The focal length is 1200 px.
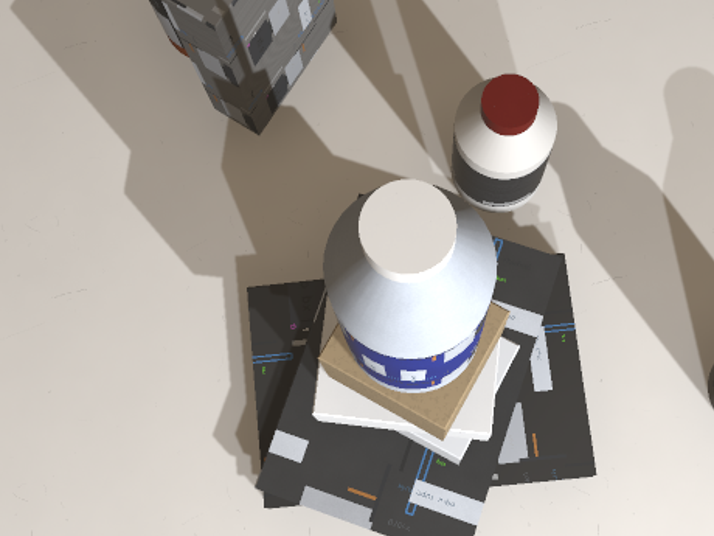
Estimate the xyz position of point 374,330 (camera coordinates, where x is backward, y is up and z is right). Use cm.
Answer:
(-40.7, -2.1, 0.6)

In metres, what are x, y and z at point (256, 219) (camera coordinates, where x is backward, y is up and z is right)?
(-0.743, 0.030, -0.062)

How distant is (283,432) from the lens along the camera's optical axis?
0.686m

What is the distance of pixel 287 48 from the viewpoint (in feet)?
2.328

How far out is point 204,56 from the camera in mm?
655

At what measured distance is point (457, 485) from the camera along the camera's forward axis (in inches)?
26.57

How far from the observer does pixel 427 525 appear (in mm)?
671

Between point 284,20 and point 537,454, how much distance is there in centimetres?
28.5

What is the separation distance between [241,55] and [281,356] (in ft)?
0.587

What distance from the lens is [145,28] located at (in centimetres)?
77.5

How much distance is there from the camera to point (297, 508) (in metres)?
0.704

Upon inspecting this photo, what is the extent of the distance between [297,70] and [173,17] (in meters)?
0.142

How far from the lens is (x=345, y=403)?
23.69 inches
